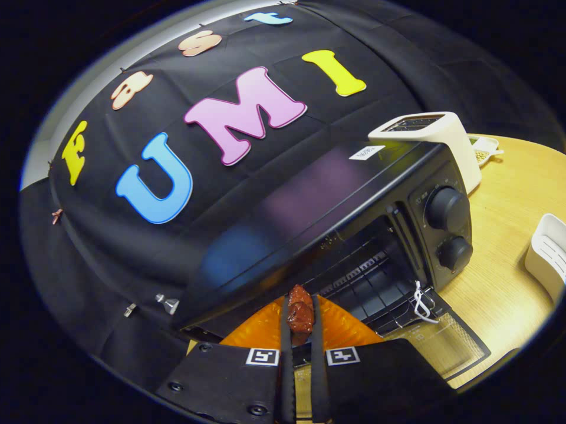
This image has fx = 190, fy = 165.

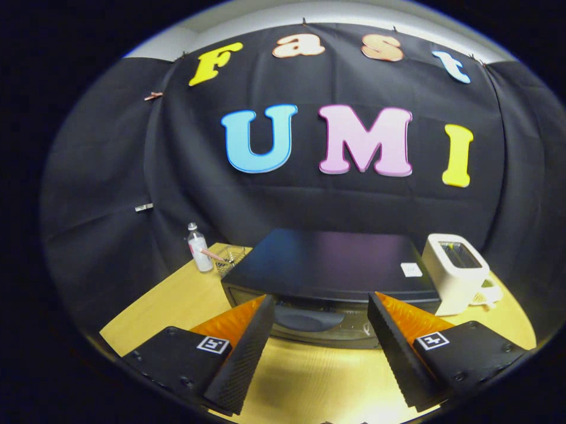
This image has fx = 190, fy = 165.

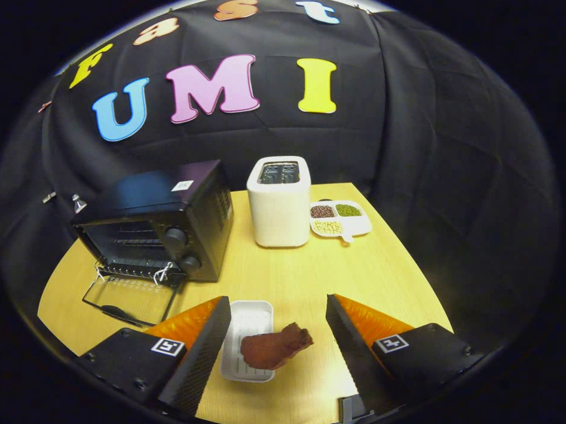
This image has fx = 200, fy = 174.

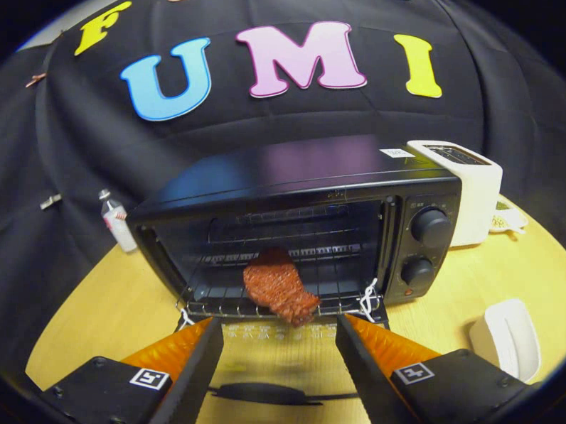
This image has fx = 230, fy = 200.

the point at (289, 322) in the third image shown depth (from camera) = 256 millimetres
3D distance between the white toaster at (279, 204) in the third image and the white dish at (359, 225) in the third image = 208 millimetres
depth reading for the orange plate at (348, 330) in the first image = 81 millimetres
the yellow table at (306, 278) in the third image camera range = 334 millimetres
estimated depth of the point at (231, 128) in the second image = 726 millimetres
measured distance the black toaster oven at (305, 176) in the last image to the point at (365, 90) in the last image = 612 millimetres
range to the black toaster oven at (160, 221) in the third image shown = 245 millimetres
